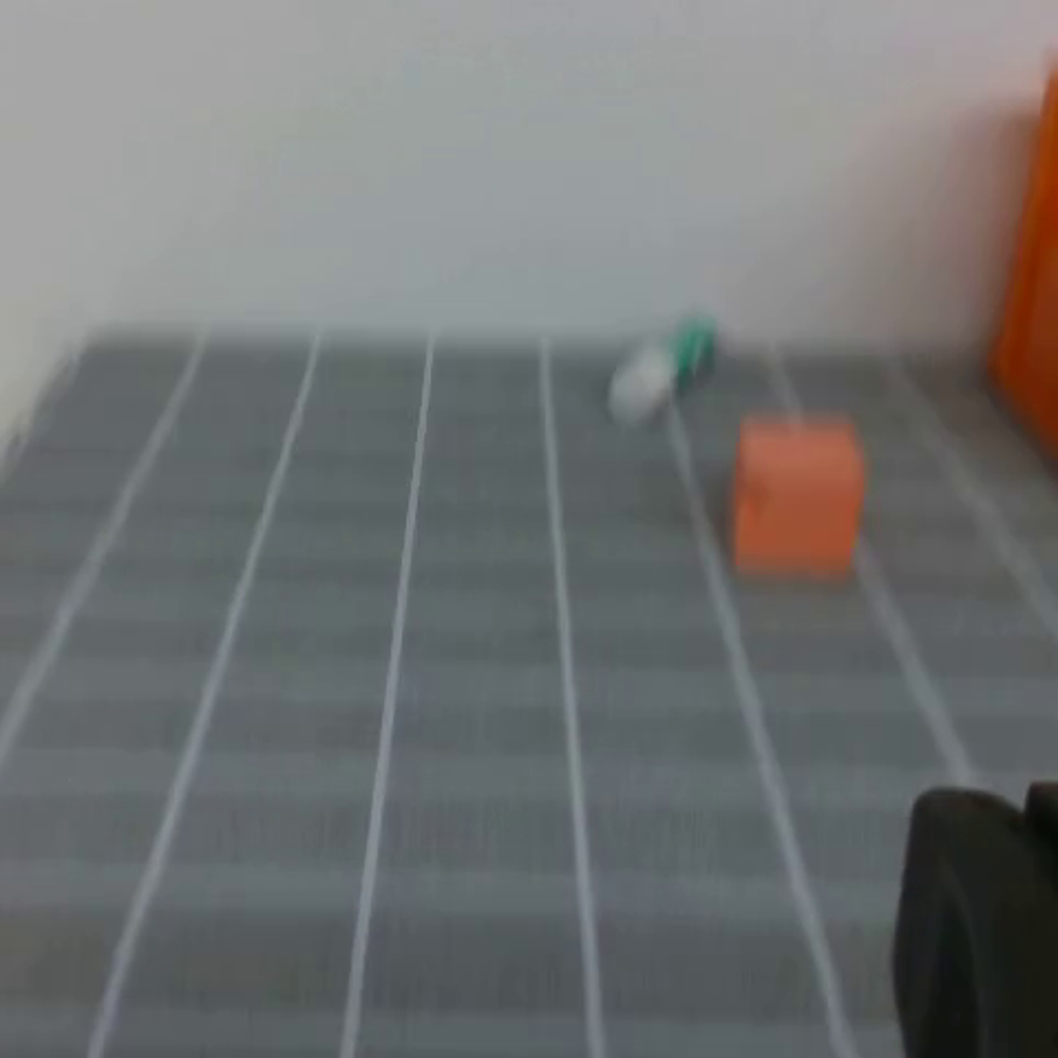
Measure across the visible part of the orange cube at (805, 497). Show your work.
Actual span ~ 4.1 cm
Opposite edges: (732, 495), (862, 499)
Span in pixels = sqrt((862 - 732)**2 + (499 - 495)**2) = 130 px
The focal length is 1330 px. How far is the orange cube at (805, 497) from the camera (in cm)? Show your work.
Distance = focal length * actual span / span in pixels = 1330 * 4.1 / 130 = 41.9 cm
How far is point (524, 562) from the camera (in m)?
0.450
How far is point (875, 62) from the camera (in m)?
0.550
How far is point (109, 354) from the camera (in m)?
0.607
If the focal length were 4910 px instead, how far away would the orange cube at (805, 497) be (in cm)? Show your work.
Distance = focal length * actual span / span in pixels = 4910 * 4.1 / 130 = 154.9 cm
